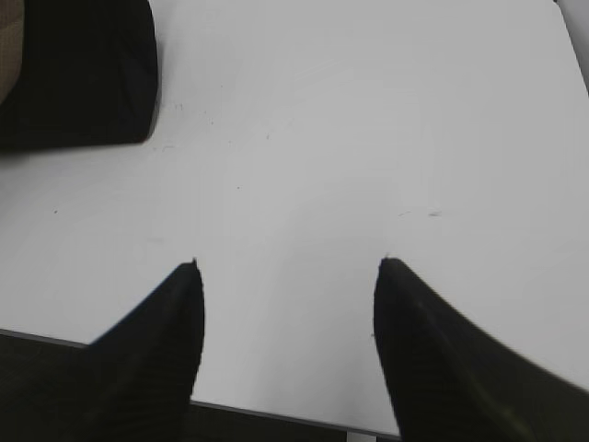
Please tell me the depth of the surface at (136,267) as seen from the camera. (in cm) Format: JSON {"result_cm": 35.3}
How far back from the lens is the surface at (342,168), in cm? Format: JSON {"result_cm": 41.1}
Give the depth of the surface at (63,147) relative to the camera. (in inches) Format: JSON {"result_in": 16.2}
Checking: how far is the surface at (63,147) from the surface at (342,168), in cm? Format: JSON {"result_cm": 25.4}
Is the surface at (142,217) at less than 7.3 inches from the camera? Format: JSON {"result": false}
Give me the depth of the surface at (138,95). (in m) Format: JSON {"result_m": 0.399}
